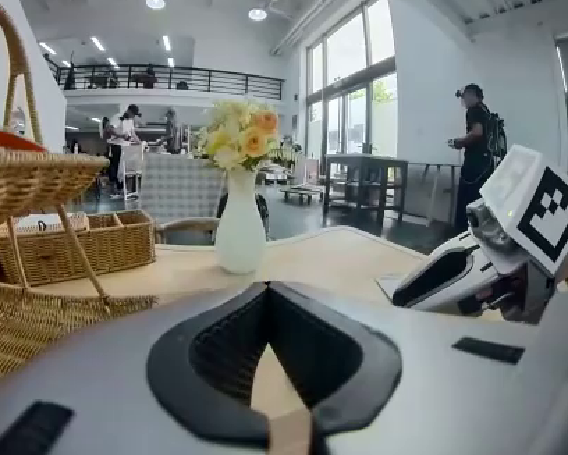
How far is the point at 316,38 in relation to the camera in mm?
4374

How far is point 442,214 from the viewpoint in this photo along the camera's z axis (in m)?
2.535

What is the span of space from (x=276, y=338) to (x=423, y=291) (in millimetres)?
194

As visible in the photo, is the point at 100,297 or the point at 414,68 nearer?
the point at 100,297

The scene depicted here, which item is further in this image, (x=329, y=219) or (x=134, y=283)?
(x=329, y=219)

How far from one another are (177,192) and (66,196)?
1393mm

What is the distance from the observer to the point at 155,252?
409mm

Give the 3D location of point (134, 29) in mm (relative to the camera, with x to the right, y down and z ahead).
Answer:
(-4033, -5199, 3215)

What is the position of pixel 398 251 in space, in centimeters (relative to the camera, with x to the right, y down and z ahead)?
(30.5, 7.1, 54.2)

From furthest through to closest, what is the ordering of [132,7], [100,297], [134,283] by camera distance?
[132,7] → [134,283] → [100,297]

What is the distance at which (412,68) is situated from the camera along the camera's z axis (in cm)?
243.0

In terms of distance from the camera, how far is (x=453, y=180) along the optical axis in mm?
2263

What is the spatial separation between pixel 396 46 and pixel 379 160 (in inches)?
93.96

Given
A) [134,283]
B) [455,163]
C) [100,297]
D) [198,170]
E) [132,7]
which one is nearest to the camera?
[100,297]

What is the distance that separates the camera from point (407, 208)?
9.814ft

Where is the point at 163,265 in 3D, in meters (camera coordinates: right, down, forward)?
(-0.245, 0.086, 0.398)

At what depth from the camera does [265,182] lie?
5.356 meters

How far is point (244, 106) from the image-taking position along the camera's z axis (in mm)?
296

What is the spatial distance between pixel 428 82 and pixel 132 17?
7.175m

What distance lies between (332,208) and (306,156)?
3.136 metres

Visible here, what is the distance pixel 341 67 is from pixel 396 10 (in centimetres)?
202.7

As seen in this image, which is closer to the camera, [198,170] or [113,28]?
[198,170]

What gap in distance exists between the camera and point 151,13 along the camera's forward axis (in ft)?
10.163
